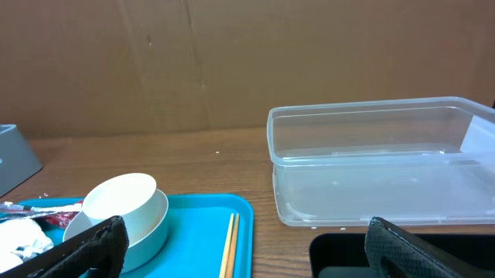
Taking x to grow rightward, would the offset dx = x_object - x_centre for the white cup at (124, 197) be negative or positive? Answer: negative
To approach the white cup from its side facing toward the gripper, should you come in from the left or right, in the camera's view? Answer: right
